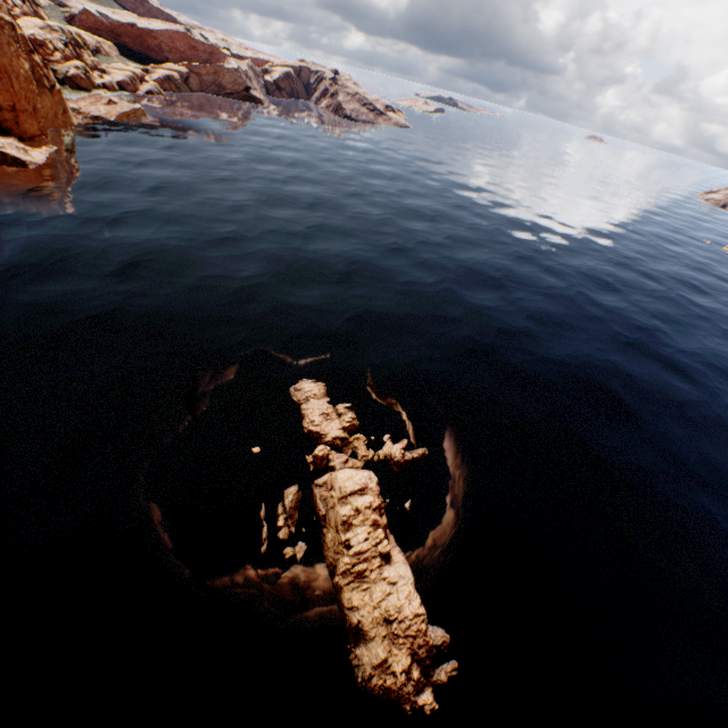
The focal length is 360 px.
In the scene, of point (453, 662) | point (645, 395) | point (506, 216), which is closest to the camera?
point (453, 662)

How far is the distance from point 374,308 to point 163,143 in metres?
52.9

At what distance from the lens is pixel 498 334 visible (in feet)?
116

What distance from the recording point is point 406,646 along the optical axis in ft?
47.4

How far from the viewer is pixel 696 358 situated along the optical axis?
39844mm

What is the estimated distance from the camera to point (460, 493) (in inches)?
837

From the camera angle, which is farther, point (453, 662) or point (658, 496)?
point (658, 496)

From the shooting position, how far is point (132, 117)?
68.1 m

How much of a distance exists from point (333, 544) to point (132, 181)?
5131cm

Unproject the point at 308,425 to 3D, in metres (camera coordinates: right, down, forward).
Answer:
(-3.37, 3.79, 22.25)

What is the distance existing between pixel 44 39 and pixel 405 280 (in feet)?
306

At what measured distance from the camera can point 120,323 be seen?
26.4 meters

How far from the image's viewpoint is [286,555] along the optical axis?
16844mm

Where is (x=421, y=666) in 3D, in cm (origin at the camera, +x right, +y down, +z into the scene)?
(227, 1193, 1438)

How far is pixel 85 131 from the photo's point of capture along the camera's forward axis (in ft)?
188

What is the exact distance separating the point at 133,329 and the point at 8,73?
47.4 metres

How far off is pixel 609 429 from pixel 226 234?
41.0 metres

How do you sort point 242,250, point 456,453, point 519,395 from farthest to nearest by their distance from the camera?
point 242,250, point 519,395, point 456,453

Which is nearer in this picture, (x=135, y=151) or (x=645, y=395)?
(x=645, y=395)

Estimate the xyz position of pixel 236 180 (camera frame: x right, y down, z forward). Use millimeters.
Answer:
(-18984, -27253, 54000)

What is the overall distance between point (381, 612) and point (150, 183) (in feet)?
177

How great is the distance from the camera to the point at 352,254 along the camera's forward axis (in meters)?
42.7

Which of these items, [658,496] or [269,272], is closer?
[658,496]
